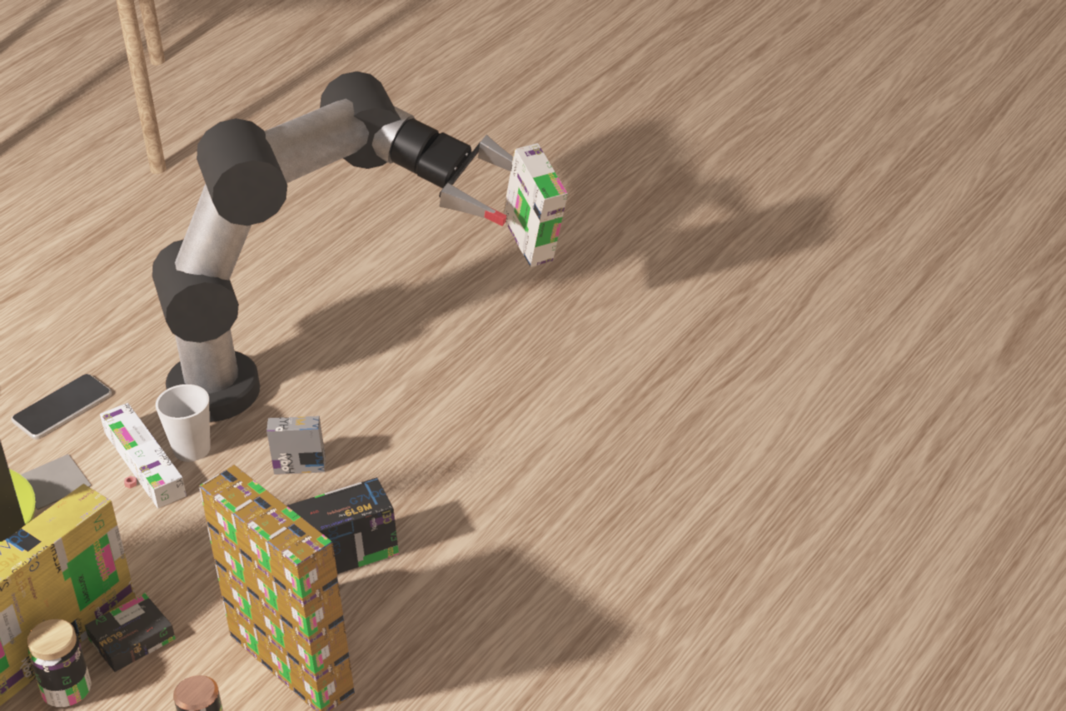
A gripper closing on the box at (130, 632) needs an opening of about 0.09 m.
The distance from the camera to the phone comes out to 2.78 m.
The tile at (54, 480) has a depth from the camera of 2.66 m.
